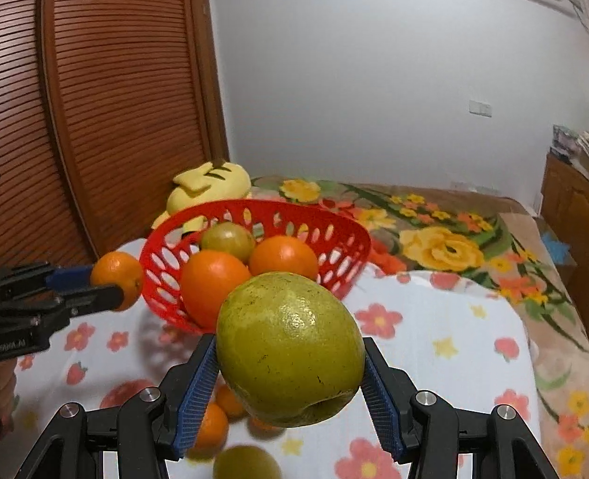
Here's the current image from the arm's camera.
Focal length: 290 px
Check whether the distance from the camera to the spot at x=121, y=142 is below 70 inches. Yes
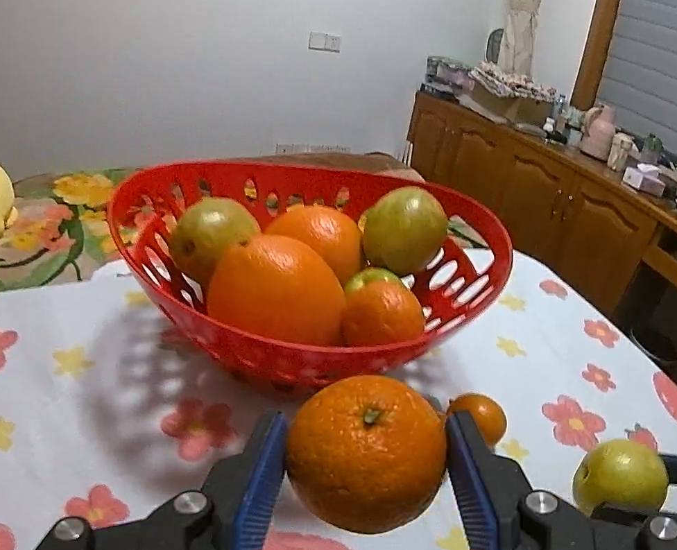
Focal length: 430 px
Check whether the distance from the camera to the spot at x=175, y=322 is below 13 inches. Yes
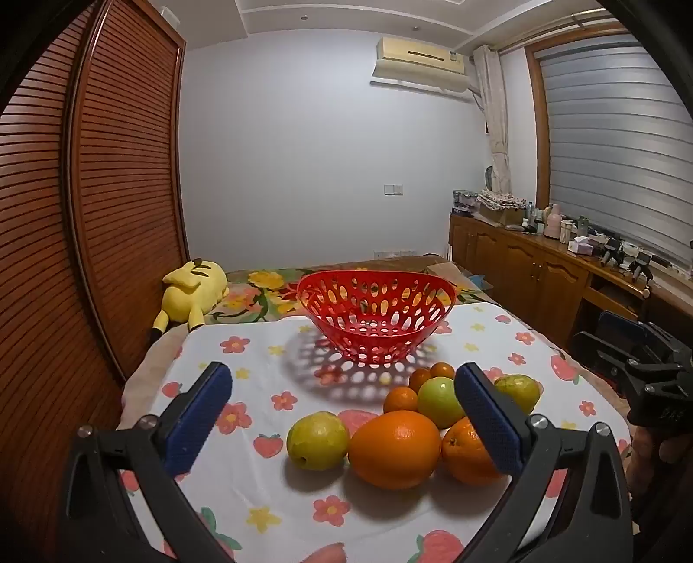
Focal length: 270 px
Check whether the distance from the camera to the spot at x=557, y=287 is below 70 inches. Yes
